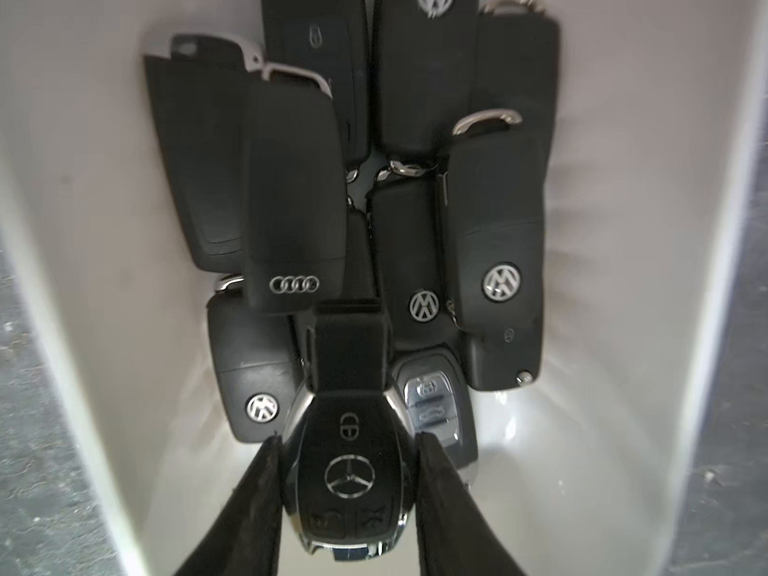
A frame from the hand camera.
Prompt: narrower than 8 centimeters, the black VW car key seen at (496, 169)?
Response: yes

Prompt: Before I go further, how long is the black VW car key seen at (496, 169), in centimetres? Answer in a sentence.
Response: The object referred to as the black VW car key seen at (496, 169) is roughly 10.3 centimeters long.

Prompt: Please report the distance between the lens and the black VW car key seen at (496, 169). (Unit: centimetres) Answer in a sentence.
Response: Relative to the camera, the black VW car key seen at (496, 169) sits at a depth of 10.1 centimeters.

